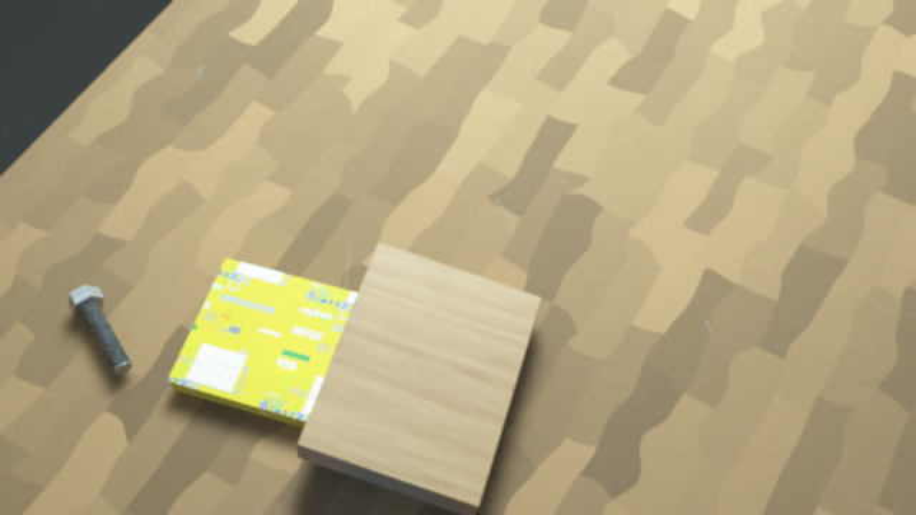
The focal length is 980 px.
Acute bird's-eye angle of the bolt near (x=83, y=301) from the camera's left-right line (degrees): 56
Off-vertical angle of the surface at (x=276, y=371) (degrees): 90
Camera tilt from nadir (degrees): 29
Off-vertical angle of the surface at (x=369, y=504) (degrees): 90
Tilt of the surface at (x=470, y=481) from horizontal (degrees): 10
